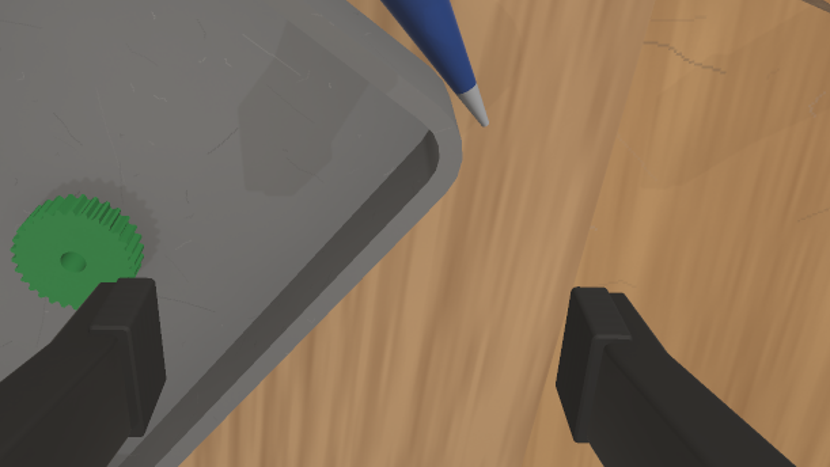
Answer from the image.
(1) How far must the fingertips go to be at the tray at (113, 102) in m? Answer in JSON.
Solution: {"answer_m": 0.076}
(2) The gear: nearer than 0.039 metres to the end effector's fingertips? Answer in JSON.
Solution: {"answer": false}
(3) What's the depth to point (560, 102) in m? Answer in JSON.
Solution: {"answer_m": 0.162}
